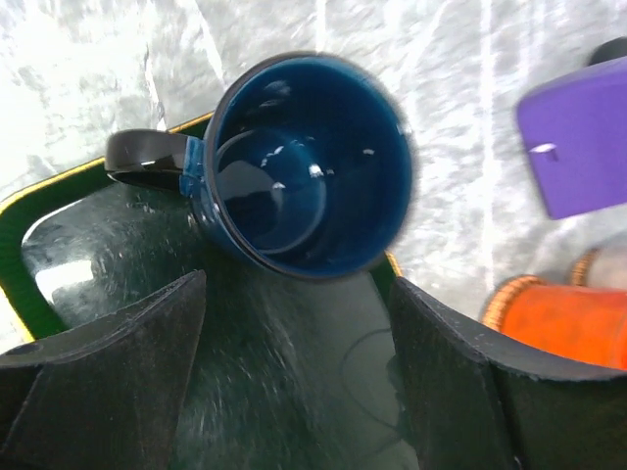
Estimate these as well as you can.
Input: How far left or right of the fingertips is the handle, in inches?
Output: 2.1 in left, roughly.
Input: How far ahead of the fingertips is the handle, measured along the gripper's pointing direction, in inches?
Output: Still 0.9 in.
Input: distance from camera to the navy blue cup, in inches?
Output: Its depth is about 9.1 in.
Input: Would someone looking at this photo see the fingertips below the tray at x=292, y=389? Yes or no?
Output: No.
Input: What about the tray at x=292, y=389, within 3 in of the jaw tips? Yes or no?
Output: No.
